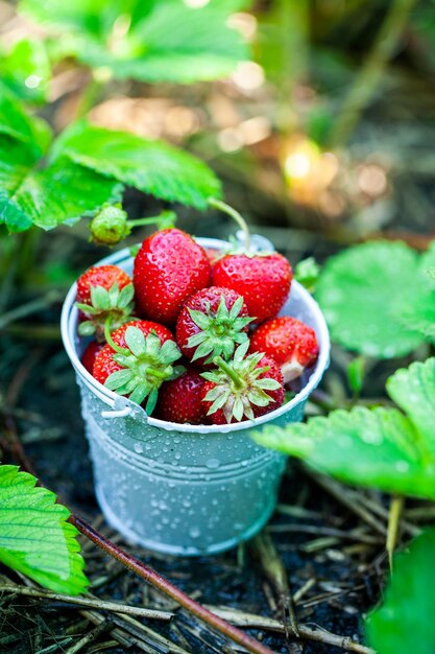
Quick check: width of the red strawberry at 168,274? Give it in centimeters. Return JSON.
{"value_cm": 2.5}

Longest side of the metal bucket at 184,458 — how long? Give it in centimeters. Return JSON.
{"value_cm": 10.3}

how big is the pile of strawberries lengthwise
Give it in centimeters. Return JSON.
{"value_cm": 7.8}

